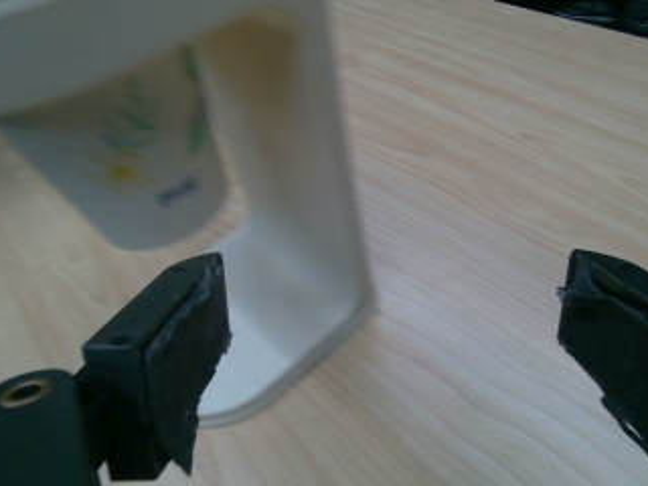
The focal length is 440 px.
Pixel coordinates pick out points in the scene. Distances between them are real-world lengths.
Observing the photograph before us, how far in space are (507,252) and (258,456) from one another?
17.3 cm

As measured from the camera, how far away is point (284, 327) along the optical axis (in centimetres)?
23.3

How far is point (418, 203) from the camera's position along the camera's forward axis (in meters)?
0.289

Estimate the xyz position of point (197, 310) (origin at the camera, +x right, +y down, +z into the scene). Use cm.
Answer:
(-2.3, 1.2, 8.2)

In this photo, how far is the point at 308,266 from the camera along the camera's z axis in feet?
0.808

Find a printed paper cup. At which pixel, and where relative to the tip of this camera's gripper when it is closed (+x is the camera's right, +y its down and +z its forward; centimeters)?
(132, 171), offset (-7.3, -2.8, 2.2)

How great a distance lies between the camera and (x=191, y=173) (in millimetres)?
147

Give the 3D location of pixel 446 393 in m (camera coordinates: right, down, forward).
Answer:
(0.059, 0.072, 0.207)

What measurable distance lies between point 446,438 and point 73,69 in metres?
0.192

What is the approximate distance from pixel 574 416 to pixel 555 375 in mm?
19

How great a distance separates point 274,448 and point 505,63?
0.359 meters

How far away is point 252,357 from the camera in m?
0.226

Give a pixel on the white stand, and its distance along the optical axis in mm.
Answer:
[300, 183], 198 mm

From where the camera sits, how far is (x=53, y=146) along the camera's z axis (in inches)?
4.82

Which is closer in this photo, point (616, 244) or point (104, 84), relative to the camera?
point (104, 84)

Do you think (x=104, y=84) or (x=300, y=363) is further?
(x=300, y=363)

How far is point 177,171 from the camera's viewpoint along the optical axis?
0.142m

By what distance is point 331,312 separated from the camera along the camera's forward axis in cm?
23.3
